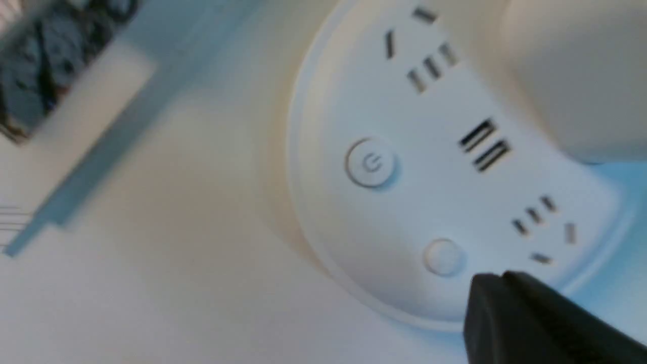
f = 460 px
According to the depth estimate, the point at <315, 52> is 13.7 cm from the camera.
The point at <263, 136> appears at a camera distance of 15.7 cm.
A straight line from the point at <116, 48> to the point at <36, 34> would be 2.4 cm long.
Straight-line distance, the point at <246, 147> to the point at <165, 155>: 2.7 cm.
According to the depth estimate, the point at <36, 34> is 14.5 cm from the camera.
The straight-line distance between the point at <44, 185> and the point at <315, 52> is 9.8 cm.
